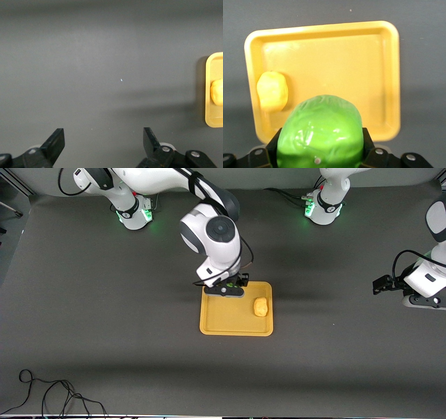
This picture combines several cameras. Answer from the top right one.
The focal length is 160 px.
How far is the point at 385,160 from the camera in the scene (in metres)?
0.105

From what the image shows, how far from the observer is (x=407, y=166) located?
0.321 ft

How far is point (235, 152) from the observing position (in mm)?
408

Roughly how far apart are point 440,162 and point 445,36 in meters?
0.305

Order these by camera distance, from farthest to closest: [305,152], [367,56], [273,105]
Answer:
[367,56] → [273,105] → [305,152]

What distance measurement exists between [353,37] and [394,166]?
300 millimetres

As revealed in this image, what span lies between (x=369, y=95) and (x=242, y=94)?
0.302 m

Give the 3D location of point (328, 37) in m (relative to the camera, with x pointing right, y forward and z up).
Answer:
(-0.013, 0.361, 0.104)

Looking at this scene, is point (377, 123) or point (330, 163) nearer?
point (330, 163)

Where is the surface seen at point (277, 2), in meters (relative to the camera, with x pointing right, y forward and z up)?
(-0.126, 0.352, 0.182)

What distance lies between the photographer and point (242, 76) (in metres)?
0.378

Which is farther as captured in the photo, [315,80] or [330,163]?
[315,80]

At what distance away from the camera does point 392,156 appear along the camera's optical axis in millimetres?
115

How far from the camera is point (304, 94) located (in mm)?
383

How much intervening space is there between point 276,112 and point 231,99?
0.116 meters

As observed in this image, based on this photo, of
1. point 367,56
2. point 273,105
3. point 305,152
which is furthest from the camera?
point 367,56

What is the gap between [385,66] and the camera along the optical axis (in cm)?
36.8

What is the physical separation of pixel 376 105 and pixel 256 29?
0.328m

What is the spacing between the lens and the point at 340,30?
1.122ft

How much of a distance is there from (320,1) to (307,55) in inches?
4.77

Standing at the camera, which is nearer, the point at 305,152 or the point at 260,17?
the point at 305,152

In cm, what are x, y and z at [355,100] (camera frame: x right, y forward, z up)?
(4.9, 38.4, -3.9)

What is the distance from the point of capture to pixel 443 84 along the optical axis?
0.380m
